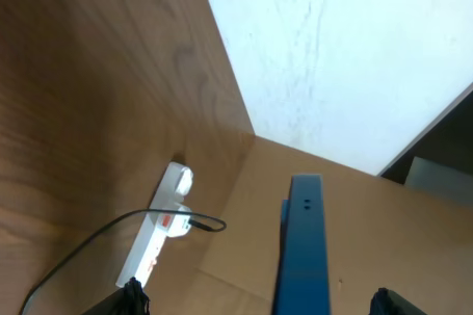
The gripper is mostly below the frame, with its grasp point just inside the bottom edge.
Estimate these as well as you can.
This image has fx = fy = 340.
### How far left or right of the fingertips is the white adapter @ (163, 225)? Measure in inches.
left by 5

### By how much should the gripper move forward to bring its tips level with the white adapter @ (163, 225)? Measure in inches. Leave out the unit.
14

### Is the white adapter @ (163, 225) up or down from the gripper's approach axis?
down

